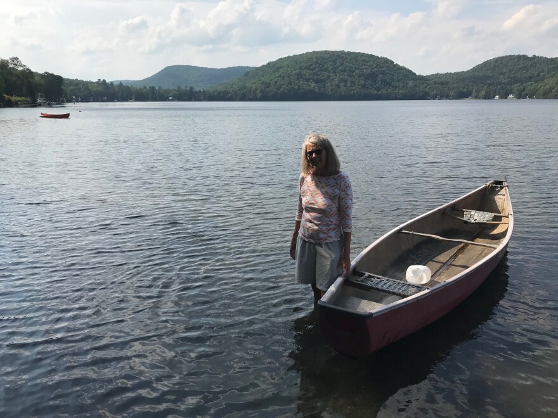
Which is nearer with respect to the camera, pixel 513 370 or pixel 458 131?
pixel 513 370

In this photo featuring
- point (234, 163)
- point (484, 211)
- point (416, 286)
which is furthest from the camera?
point (234, 163)

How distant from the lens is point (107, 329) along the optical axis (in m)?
8.09

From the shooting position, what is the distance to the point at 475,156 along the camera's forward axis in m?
30.1

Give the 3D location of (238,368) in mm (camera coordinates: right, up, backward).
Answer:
(-619, -2424, -7008)

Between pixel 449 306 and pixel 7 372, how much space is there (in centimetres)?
720

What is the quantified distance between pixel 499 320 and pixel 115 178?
19.0m

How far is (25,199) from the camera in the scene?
18.2 metres

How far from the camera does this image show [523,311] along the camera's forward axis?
8.79 meters

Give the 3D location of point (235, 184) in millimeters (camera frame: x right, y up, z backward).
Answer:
(-1980, 1113, -21094)

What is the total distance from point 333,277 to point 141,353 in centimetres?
332

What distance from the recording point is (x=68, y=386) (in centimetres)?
659

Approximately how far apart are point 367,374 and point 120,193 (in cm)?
1499

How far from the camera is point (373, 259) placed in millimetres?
9070

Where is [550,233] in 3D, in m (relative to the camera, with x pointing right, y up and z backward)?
(7.76, -0.70, -13.25)

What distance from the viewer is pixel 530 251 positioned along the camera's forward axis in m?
11.9

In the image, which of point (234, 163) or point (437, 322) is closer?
point (437, 322)

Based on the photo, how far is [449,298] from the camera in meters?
7.96

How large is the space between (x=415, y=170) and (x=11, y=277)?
19.9 m

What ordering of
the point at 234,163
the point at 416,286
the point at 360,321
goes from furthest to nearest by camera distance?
the point at 234,163 > the point at 416,286 > the point at 360,321

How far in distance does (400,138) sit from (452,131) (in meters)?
10.1

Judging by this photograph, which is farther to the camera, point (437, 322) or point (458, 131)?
point (458, 131)

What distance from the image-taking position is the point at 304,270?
7016mm
